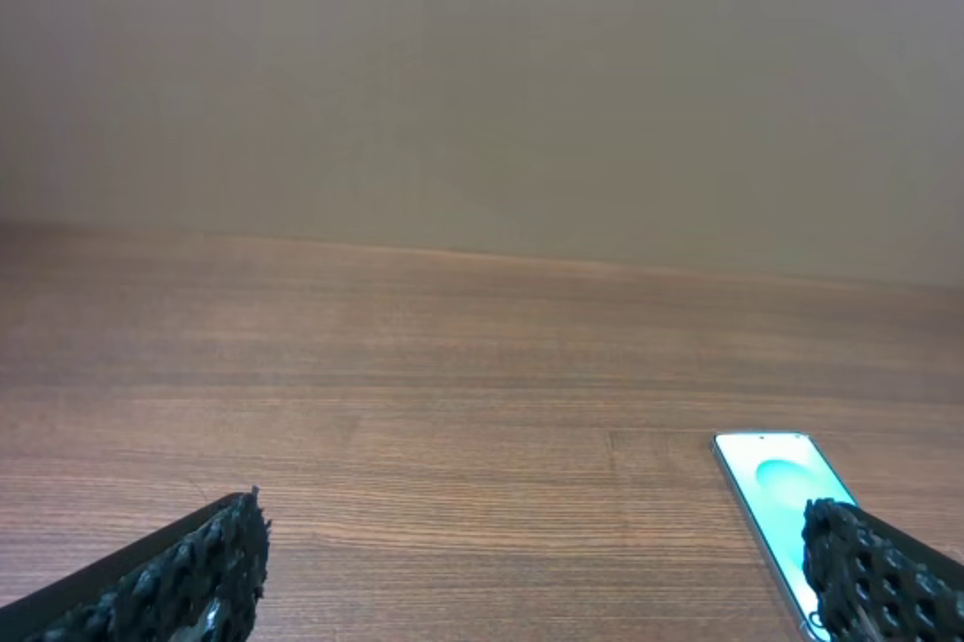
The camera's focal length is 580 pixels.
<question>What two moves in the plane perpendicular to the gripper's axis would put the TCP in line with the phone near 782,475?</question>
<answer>Go 0.146 metres right and 0.169 metres down.</answer>
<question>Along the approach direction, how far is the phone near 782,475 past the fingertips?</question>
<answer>0.208 metres ahead.</answer>
